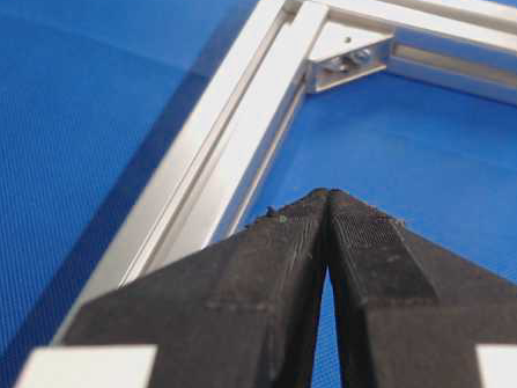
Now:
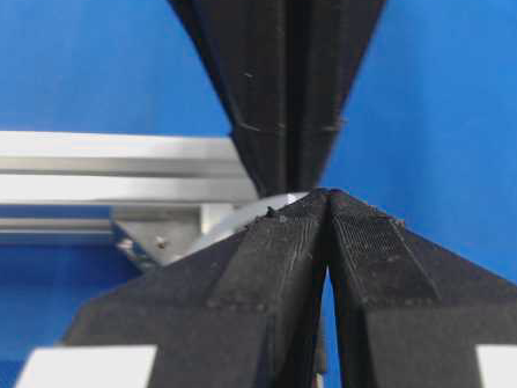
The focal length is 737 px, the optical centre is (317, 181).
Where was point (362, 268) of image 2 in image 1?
on the gripper
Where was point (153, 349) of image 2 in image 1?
on the gripper
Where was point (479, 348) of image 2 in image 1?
on the gripper
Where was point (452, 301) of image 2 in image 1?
on the gripper
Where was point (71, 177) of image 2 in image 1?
out of view
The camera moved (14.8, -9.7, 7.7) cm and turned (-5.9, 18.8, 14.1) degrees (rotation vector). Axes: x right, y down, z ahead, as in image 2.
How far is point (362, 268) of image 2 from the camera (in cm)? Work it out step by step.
In image 1: it moves with the camera, so can't triangulate
Estimated depth ≈ 9.4 cm
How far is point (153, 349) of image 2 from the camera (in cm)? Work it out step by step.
In image 1: it moves with the camera, so can't triangulate
Estimated depth ≈ 7.0 cm
